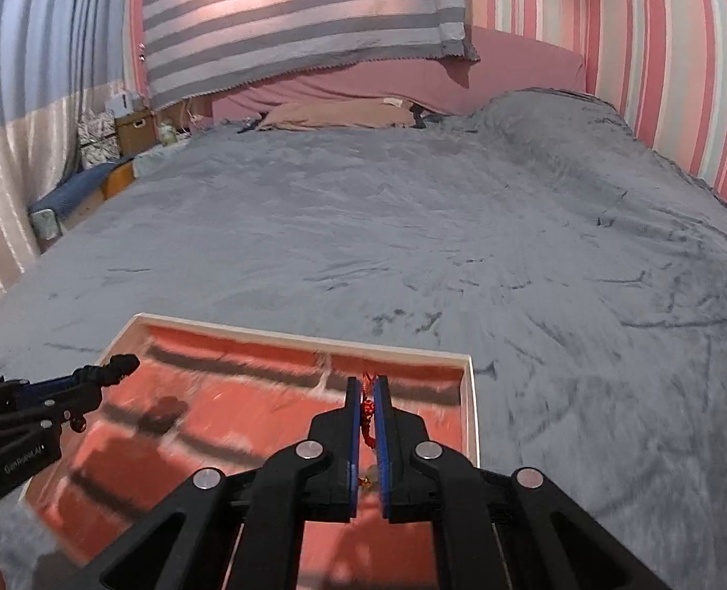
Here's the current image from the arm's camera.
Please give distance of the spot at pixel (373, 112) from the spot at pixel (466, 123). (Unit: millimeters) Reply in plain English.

Best guess: 406mm.

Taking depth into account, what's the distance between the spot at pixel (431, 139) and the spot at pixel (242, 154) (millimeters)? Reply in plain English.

Somewhere around 607mm.

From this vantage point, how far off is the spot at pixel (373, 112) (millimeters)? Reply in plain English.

Around 1270mm.

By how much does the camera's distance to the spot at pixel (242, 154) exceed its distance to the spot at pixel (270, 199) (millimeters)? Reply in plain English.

About 289mm further away.

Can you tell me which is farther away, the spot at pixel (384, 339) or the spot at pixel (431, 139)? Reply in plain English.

It would be the spot at pixel (431, 139).

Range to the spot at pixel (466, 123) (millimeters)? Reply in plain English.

Maybe 1221mm.

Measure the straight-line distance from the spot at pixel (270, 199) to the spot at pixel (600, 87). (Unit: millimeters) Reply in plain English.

About 1719mm.

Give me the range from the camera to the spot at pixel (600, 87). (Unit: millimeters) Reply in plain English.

Its depth is about 1080mm.

